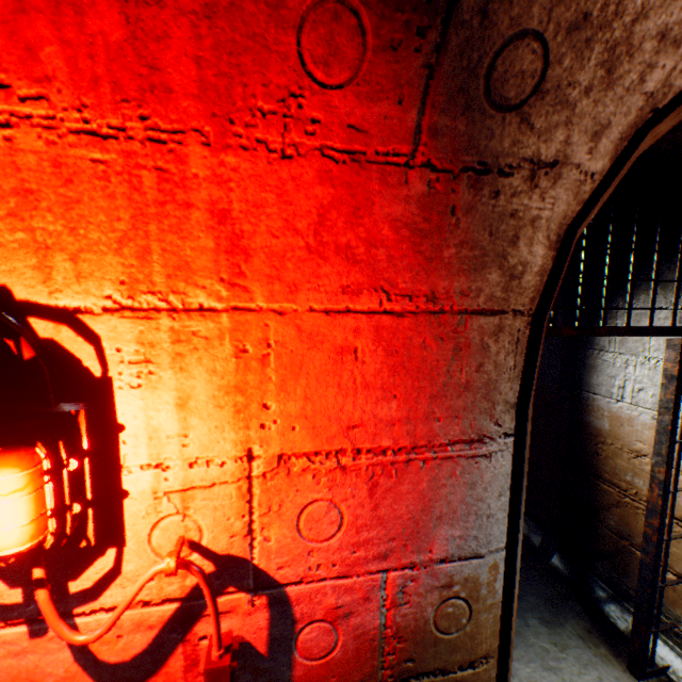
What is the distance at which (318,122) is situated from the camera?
2.04 feet

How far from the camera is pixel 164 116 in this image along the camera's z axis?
0.58 metres

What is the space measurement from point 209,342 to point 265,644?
761 mm

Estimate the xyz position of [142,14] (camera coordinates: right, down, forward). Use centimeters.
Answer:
(-30, -49, 51)

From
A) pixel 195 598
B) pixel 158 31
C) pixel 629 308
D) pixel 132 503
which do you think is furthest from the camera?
pixel 629 308

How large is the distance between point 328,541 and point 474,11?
1105mm

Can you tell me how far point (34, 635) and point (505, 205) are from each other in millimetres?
1390

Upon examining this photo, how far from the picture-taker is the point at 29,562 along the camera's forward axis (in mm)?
716

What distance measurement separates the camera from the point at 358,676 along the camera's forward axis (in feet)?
2.97

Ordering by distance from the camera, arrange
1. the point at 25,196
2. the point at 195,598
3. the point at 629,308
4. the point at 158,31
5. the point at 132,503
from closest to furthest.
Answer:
the point at 158,31
the point at 25,196
the point at 132,503
the point at 195,598
the point at 629,308

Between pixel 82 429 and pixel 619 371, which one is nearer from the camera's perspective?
pixel 82 429

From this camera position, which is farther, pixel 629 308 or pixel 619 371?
pixel 619 371

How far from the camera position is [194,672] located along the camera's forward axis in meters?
0.81

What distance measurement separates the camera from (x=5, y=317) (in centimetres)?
64

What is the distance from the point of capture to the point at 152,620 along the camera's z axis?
0.78 m

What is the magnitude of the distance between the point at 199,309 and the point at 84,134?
34 cm

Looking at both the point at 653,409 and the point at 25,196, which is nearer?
the point at 25,196

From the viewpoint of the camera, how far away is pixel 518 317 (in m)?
0.87

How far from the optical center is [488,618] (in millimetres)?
977

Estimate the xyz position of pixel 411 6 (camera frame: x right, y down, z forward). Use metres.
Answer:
(0.11, -0.53, 0.54)

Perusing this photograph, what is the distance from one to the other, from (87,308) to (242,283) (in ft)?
0.98

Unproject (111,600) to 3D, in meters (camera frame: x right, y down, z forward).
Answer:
(-0.51, 0.58, 0.76)

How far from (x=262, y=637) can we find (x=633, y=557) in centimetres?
284
